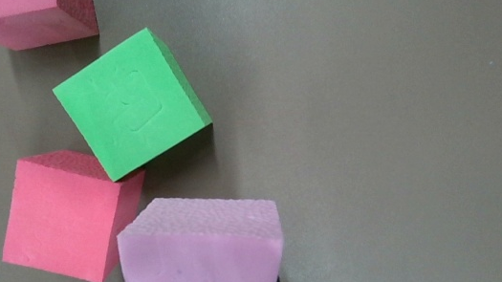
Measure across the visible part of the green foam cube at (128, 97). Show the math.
True size ≈ 6.0 cm
Opposite edges: (101, 56), (164, 152)
Size in pixels = √((164 - 101)² + (152 - 56)²) = 115 px
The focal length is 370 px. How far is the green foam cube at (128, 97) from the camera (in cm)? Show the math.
Distance from the camera = focal length × true size / size in pixels = 370 × 6.0 / 115 = 19.3 cm
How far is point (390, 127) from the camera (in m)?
0.259
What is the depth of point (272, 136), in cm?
26.0
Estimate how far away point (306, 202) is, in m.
0.267
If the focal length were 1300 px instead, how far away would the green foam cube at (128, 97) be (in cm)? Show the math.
Distance from the camera = focal length × true size / size in pixels = 1300 × 6.0 / 115 = 67.8 cm
